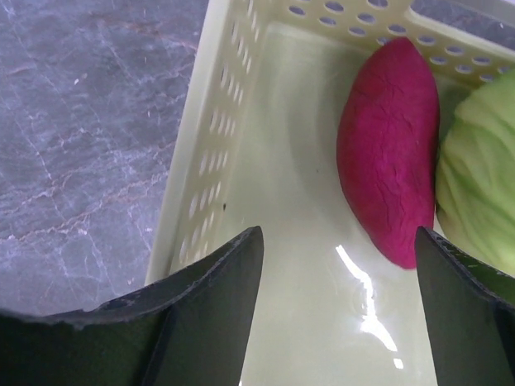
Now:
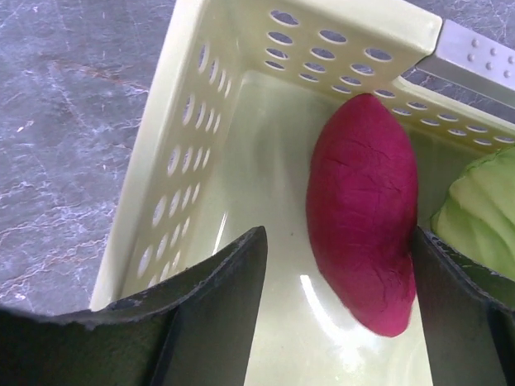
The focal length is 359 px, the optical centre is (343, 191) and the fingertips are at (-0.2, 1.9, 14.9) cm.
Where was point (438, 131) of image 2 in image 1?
[446, 70]
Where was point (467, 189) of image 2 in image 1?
[470, 107]
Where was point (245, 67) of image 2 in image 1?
[269, 18]
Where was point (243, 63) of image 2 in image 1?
[268, 13]
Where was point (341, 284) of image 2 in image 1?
[365, 215]
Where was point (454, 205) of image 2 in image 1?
[458, 122]
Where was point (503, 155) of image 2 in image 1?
[506, 74]
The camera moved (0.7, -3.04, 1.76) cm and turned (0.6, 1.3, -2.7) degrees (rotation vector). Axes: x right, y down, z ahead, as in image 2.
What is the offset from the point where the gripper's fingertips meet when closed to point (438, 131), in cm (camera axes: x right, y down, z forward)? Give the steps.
In image 1: (446, 70)
Lens distortion: small
Corrected for the turn = (446, 70) rotated by (-0.6, -1.3, 2.7) degrees = (442, 80)
Shift in y = 80 - 131 = -51 px
Pixels from centre = 80 - 191 = -111 px
Depth = (focal length · move down - pixels from centre · move ahead) / shift = (359 · (-3.04) - (-111) · 1.76) / (-51) = (-1091.36 - (-195.36)) / (-51) = -896 / (-51) = 17.6 cm
Right of the camera = (x - centre x) · depth / focal length = (438 - 343) · 17.6 / 359 = 4.7 cm
Down from the camera = (y - centre y) · depth / focal length = (131 - 191) · 17.6 / 359 = -2.9 cm
Offset = (right, down, depth) - fingertips = (4.7, -2.9, 17.6) - (-0.2, 1.9, 14.9) = (4.9, -4.8, 2.7) cm
Between the fingers? no
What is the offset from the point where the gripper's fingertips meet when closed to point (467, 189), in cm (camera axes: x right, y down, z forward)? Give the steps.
In image 1: (470, 107)
Lens distortion: small
Corrected for the turn = (470, 107) rotated by (-0.6, -1.3, 2.7) degrees = (464, 117)
Shift in y = 117 - 189 = -72 px
Pixels from centre = 117 - 191 = -74 px
Depth = (focal length · move down - pixels from centre · move ahead) / shift = (359 · (-3.04) - (-74) · 1.76) / (-72) = (-1091.36 - (-130.24)) / (-72) = -961.12 / (-72) = 13.3 cm
Right of the camera = (x - centre x) · depth / focal length = (467 - 343) · 13.3 / 359 = 4.6 cm
Down from the camera = (y - centre y) · depth / focal length = (189 - 191) · 13.3 / 359 = -0.1 cm
Offset = (right, down, depth) - fingertips = (4.6, -0.1, 13.3) - (-0.2, 1.9, 14.9) = (4.8, -2.0, -1.6) cm
Between the fingers? no
